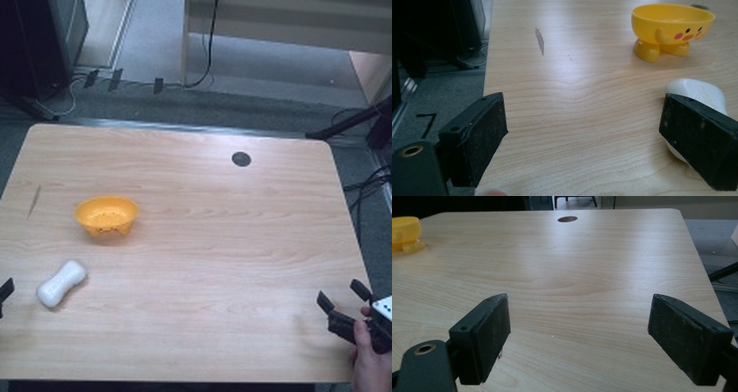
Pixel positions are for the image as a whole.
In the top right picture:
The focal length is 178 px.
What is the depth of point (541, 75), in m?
0.208
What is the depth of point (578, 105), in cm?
17.5
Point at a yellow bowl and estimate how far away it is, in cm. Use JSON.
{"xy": [671, 26], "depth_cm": 20.8}
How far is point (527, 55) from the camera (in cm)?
24.1
